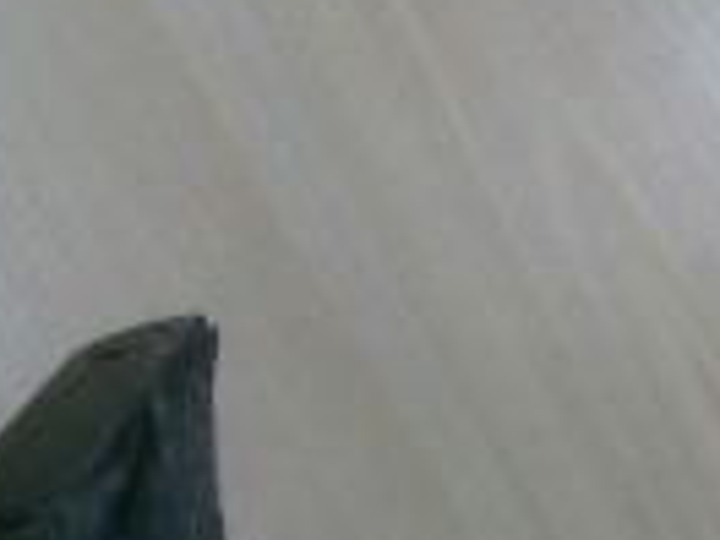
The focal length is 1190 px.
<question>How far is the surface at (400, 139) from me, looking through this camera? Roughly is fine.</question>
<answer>about 210 mm</answer>
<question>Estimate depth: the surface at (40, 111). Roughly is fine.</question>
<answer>about 181 mm</answer>
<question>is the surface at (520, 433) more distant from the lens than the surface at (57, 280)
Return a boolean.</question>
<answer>true</answer>
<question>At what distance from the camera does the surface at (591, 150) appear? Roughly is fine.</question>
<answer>about 231 mm</answer>
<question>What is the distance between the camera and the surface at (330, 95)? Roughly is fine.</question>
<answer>about 206 mm</answer>
